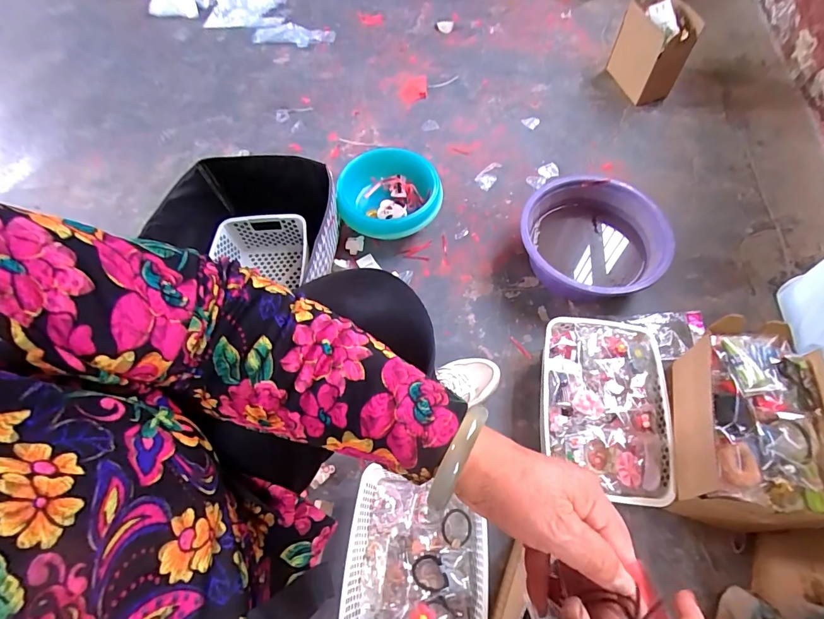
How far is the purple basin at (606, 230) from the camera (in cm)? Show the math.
Opposite edges: (520, 235), (674, 235)
Real size ≈ 32.3 cm
Size in the image = 674 − 520 = 154 px
Focal length ≈ 410 px
Depth = focal length × real size ÷ size in the image = 410 × 32.3 ÷ 154 = 86.0 cm
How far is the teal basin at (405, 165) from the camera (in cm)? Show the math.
Opposite edges: (335, 193), (443, 193)
Real size ≈ 24.8 cm
Size in the image = 443 − 335 = 108 px
Depth = focal length × real size ÷ size in the image = 410 × 24.8 ÷ 108 = 94.1 cm
